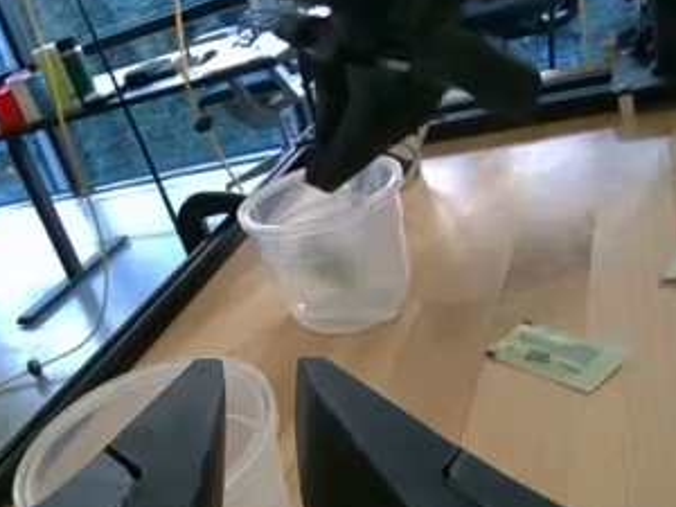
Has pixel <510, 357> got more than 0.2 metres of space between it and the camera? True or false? true
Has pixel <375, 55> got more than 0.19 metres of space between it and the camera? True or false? true
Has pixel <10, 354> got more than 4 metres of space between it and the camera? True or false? false
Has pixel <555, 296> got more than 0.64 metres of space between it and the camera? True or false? false
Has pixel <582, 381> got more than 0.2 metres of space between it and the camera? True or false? true
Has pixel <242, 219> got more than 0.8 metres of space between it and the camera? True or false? false
